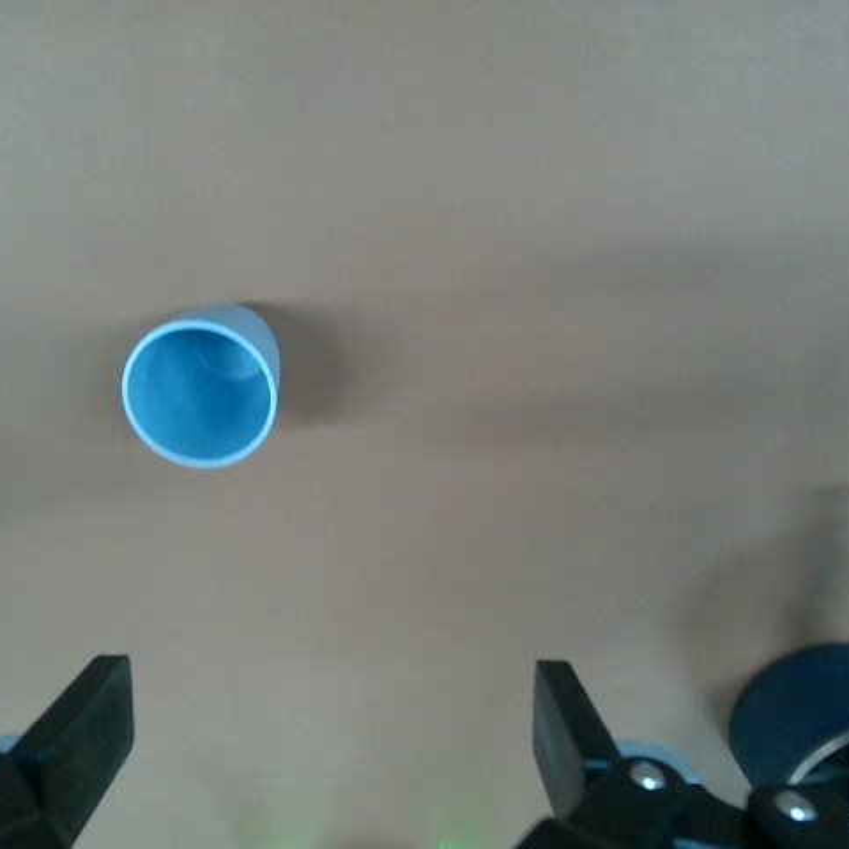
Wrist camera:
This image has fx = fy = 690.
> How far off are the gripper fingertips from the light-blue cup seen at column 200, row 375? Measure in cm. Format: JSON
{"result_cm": 31.9}
